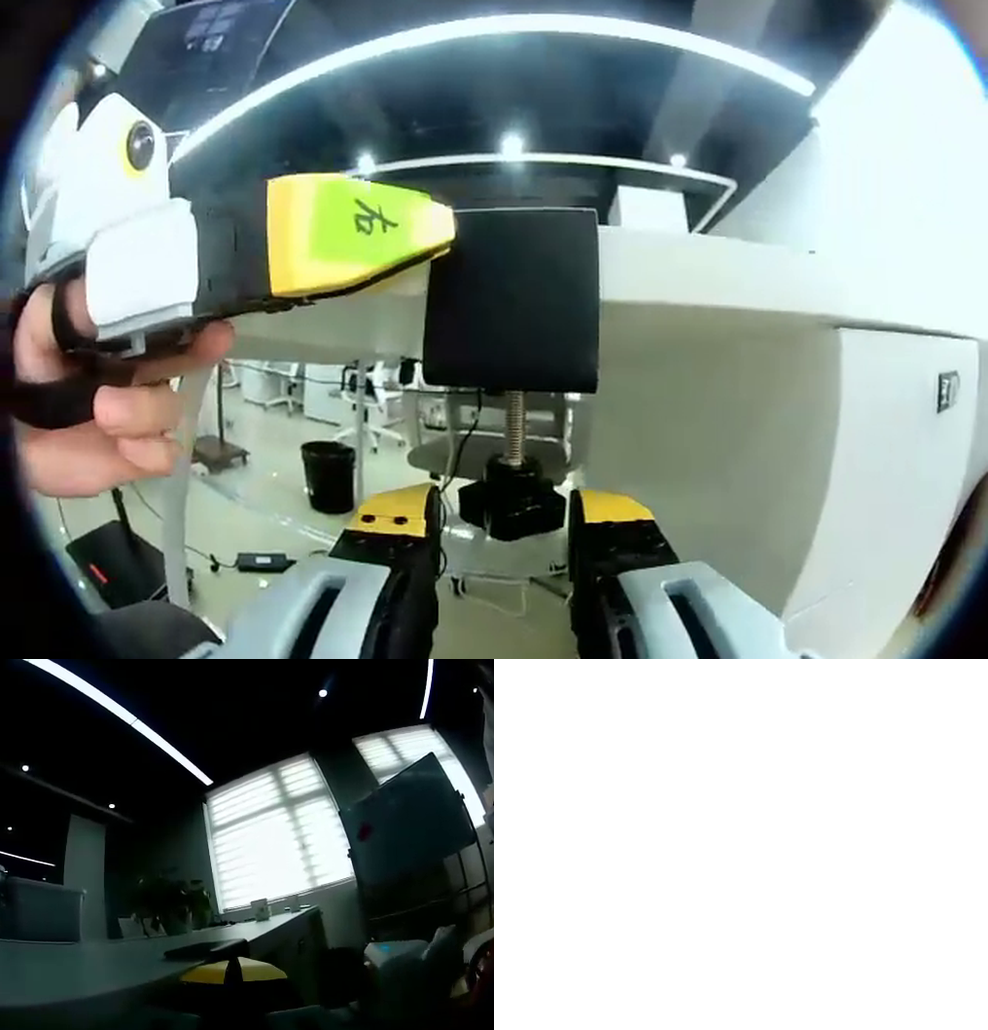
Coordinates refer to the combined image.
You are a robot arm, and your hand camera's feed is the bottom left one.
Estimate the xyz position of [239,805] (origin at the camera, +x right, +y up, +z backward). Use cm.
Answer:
(-9.2, 50.7, -265.4)

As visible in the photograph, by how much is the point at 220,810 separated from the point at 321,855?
4.812 feet

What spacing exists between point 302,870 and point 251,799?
1108 mm

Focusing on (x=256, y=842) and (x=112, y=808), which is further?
(x=112, y=808)

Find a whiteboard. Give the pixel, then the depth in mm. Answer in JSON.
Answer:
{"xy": [407, 827], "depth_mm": 921}

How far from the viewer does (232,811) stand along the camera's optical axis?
105.37 inches

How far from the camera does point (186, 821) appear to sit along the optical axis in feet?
9.528

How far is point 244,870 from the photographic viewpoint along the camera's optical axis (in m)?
2.377

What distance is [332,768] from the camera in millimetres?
2277

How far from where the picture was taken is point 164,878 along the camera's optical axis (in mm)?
904

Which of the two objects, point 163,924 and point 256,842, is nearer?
point 163,924

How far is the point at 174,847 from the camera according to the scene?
2.854 meters

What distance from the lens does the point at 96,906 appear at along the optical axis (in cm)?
232.5

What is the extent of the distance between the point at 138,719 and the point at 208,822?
65.41 inches

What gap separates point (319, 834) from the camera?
7.081 ft

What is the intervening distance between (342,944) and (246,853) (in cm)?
148.7

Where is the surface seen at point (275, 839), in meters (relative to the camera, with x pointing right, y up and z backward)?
(0.327, 0.057, -2.334)

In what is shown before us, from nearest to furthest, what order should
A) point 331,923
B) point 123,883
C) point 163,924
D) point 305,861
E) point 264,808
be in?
point 163,924
point 331,923
point 305,861
point 264,808
point 123,883
